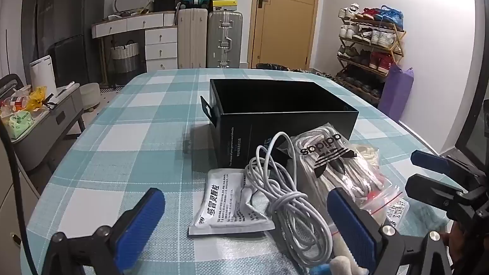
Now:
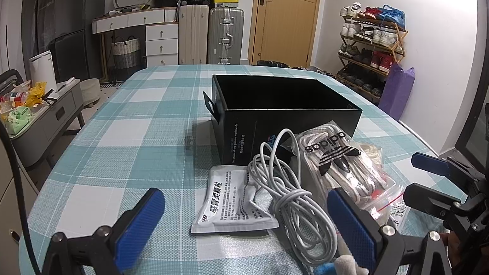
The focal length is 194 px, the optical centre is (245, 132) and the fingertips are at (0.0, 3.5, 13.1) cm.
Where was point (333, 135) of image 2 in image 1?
[329, 138]
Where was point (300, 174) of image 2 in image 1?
[296, 176]
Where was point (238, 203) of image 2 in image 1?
[235, 206]
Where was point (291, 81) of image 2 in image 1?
[289, 84]
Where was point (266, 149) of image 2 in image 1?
[263, 152]
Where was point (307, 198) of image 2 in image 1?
[303, 201]
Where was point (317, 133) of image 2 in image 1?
[313, 135]
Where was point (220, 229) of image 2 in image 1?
[216, 231]
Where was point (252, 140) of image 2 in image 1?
[248, 144]
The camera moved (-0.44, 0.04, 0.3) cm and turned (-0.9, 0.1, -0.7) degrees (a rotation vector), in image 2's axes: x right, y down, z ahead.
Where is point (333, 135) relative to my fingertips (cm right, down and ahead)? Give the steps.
Same point in image 1: (329, 138)
Lens distortion: small
Corrected for the turn = (329, 138) rotated by (0.9, -0.1, 0.7) degrees = (329, 136)
Shift in x = 329 − 333 = -4 px, too small to triangulate
Depth ≈ 18.7 cm
Right of the camera ≈ 9.1 cm
Down from the camera ≈ 0.3 cm
From the fingertips = (right, down, depth) − fingertips = (9.1, 0.3, 18.7) − (0.0, 3.5, 13.1) = (9.1, -3.2, 5.6) cm
Would closing now pinch that exact spot? no
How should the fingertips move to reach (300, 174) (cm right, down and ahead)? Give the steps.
Same point in image 1: (296, 176)
Lens distortion: small
Corrected for the turn = (296, 176) rotated by (0.9, -0.1, 0.7) degrees = (295, 173)
Shift in x = 295 − 300 = -5 px, too small to triangulate
Depth ≈ 18.4 cm
Right of the camera ≈ 5.4 cm
Down from the camera ≈ 4.1 cm
From the fingertips = (right, down, depth) − fingertips = (5.4, 4.1, 18.4) − (0.0, 3.5, 13.1) = (5.4, 0.6, 5.3) cm
Would closing now pinch that exact spot? no
